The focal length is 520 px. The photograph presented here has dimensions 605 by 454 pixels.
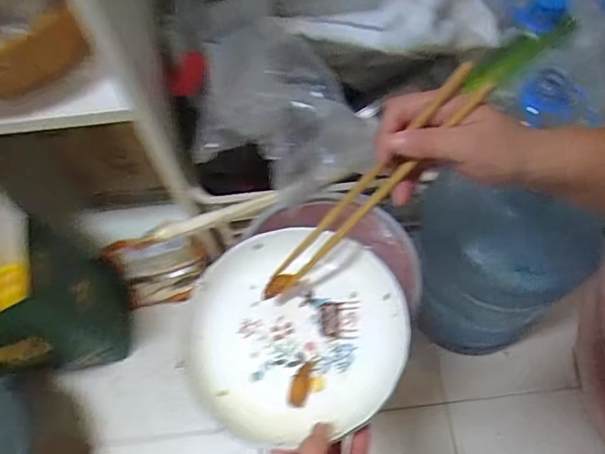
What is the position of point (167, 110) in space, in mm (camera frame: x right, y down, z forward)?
(-164, -142, 630)

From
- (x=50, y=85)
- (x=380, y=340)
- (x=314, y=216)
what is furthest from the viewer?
(x=314, y=216)

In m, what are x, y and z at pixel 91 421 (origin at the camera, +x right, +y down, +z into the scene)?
(-0.333, 0.307, 0.818)

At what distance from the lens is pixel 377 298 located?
449mm

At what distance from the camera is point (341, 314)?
0.455 meters

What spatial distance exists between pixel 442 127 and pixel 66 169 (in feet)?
2.176

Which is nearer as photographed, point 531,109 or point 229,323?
point 229,323

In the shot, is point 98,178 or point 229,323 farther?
point 98,178

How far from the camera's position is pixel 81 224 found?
92.7cm

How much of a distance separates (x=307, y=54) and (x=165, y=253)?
1.301 feet

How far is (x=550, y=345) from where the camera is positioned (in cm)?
85.5

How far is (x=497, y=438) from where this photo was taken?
81.9 centimetres

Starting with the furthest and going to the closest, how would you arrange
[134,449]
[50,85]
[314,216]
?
[134,449] > [314,216] > [50,85]

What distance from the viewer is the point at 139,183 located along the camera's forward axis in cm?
87.7

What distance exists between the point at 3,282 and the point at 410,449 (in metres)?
0.685

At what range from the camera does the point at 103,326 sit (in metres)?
0.758

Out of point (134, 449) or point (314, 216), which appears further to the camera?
point (134, 449)

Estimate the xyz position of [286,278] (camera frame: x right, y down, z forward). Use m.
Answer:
(-0.014, 0.044, 0.445)

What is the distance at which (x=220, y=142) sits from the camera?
25.05 inches

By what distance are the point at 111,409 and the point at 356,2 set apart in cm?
76.2

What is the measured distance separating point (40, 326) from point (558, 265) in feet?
2.128

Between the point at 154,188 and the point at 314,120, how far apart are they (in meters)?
0.430

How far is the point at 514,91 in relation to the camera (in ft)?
2.327
